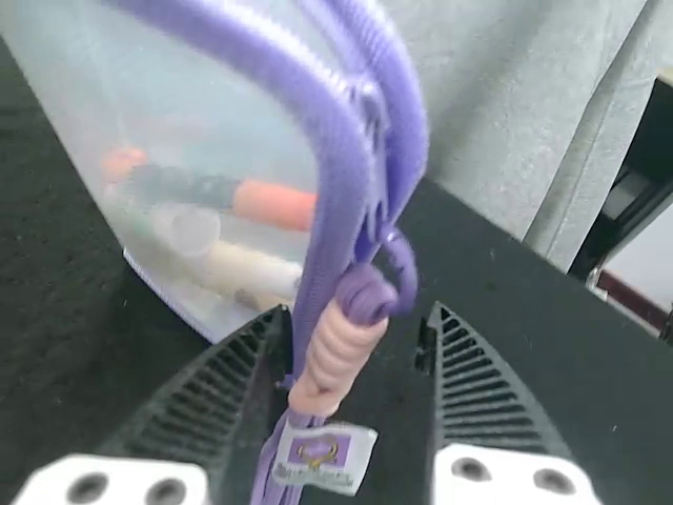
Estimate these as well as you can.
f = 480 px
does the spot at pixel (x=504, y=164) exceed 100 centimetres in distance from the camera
nope
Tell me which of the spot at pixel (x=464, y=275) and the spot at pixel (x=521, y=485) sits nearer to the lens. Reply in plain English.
Looking at the spot at pixel (x=464, y=275) and the spot at pixel (x=521, y=485), the camera sits closer to the spot at pixel (x=521, y=485).
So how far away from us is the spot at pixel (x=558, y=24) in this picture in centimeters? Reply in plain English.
The photo places the spot at pixel (x=558, y=24) at a depth of 46.4 centimetres.
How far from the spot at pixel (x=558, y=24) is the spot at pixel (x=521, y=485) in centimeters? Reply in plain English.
The vector from the spot at pixel (x=521, y=485) to the spot at pixel (x=558, y=24) has a length of 50.3 centimetres.
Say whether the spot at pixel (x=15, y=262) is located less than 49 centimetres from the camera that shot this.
yep
